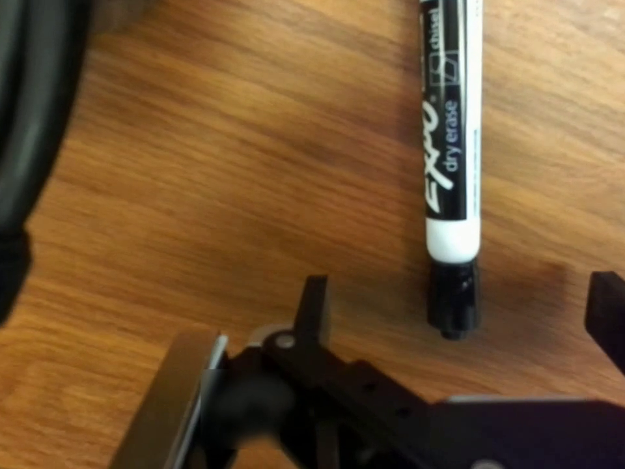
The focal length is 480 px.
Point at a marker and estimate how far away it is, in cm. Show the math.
Position in the image: (454, 149)
Edge pixels: (424, 170), (480, 170)
Apparent size = 480 - 424 = 56 px
Physical size ≈ 1.9 cm
Distance = focal length · physical size / apparent size = 480 · 1.9 / 56 = 16.3 cm
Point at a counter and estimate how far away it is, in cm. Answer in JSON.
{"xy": [253, 196], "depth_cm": 17.9}
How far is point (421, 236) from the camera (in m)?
0.185
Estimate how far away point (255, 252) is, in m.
0.185
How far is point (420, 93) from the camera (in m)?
0.171
